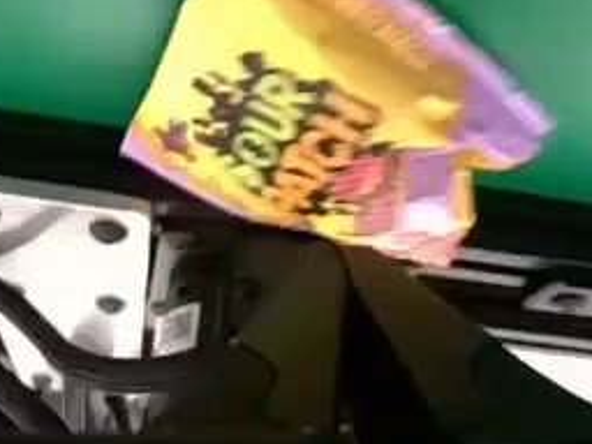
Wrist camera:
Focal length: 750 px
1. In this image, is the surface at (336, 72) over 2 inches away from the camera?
yes
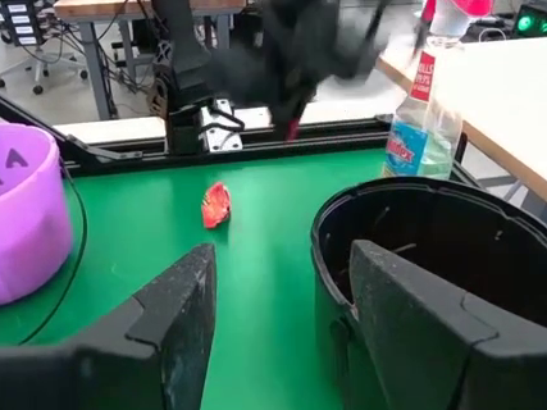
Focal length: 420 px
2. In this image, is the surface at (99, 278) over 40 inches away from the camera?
no
